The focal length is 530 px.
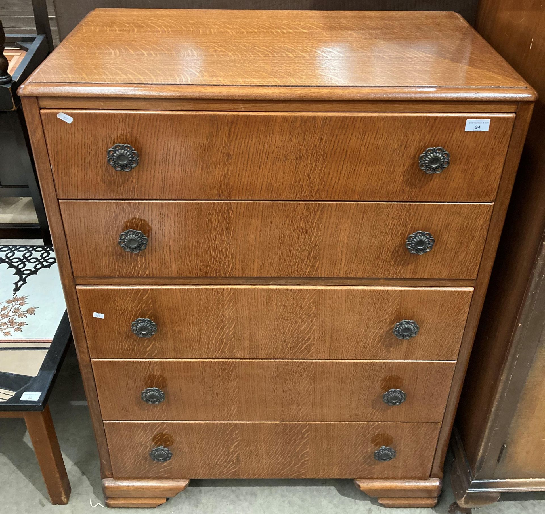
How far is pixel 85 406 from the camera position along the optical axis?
160 centimetres

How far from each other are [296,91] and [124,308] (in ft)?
1.73

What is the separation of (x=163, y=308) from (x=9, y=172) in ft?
3.53

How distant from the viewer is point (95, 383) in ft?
3.74

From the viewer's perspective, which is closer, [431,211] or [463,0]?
[431,211]

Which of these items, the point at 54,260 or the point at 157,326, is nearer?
the point at 157,326

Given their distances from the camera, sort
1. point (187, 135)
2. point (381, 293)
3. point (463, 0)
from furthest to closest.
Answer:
1. point (463, 0)
2. point (381, 293)
3. point (187, 135)

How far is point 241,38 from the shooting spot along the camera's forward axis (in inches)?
40.2

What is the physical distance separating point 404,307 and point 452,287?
0.10 metres

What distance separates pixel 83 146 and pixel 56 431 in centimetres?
102

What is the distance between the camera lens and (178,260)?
0.98 metres

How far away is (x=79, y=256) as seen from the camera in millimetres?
967

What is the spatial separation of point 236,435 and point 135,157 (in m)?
0.71

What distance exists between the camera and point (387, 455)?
125 centimetres

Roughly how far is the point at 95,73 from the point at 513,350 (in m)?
0.93

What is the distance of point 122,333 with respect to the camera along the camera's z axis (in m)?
1.07

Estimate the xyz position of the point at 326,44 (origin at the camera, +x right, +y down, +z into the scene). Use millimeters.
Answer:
(102, -397, 996)

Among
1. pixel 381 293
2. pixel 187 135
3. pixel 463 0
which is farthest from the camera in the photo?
pixel 463 0

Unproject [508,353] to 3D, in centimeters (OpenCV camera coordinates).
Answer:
(48, 20, 108)

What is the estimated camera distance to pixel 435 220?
3.07ft

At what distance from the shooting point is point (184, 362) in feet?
3.66

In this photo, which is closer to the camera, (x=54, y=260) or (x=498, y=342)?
(x=498, y=342)

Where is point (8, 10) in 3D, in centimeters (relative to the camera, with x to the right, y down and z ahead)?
(-80, -74, 160)
